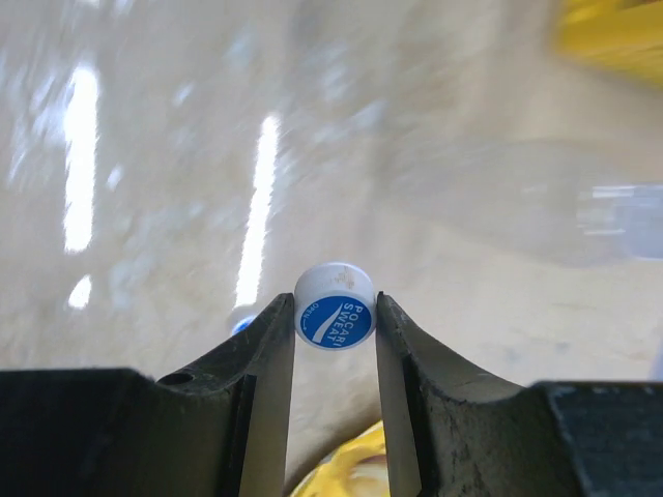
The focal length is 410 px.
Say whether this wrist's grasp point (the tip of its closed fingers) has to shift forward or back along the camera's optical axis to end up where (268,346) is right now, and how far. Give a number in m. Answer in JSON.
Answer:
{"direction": "back", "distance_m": 0.053}

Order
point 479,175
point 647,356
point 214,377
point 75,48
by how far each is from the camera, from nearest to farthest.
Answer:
point 214,377, point 75,48, point 479,175, point 647,356

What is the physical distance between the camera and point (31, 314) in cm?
27.6

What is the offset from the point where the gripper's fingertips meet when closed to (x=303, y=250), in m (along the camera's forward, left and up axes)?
(0.178, 0.028, 0.022)

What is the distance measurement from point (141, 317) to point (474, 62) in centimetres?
33.1

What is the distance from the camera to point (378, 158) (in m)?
0.328

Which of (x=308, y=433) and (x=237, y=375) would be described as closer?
(x=237, y=375)

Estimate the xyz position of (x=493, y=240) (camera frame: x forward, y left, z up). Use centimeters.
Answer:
(38.6, -14.6, 1.3)

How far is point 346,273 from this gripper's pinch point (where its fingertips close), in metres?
0.013

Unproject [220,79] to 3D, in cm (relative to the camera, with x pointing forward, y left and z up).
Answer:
(27.6, 8.1, 12.0)

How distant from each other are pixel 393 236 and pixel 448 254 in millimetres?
60

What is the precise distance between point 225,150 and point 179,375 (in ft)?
0.780

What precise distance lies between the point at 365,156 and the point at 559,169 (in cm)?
20.3

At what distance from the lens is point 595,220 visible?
16.60 inches

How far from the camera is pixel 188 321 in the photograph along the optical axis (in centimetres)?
31.2

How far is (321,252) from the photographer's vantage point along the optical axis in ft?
1.090

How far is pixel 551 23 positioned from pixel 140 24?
325mm

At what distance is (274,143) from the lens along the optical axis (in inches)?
11.75

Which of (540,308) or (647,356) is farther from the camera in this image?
(647,356)

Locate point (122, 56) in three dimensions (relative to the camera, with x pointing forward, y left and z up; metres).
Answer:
(0.255, 0.137, 0.126)

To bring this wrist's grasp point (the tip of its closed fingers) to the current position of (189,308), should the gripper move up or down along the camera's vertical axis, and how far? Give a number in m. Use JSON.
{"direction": "down", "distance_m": 0.023}

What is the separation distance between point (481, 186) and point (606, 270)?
203mm

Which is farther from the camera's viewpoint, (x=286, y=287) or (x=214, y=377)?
(x=286, y=287)

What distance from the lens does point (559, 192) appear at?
0.396 meters

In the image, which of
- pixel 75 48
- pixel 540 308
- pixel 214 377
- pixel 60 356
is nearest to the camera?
pixel 214 377

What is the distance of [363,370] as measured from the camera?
37.6 cm

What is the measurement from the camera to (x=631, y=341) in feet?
1.621
